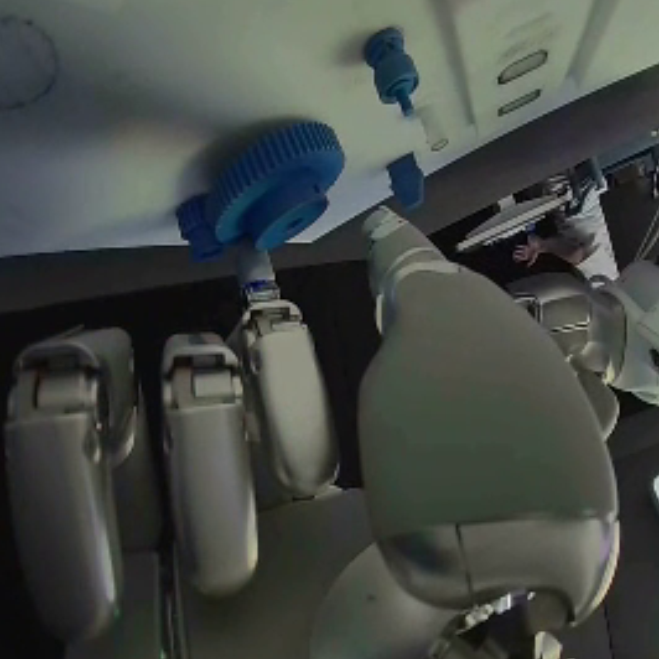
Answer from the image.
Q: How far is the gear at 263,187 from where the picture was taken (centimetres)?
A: roughly 11.8 cm
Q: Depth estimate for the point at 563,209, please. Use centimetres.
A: roughly 136.7 cm
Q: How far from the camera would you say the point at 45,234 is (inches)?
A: roughly 4.0 in
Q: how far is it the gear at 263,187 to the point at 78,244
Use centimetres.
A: roughly 8.8 cm
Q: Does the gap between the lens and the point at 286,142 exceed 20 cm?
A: no
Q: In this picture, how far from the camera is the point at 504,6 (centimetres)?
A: roughly 7.3 cm
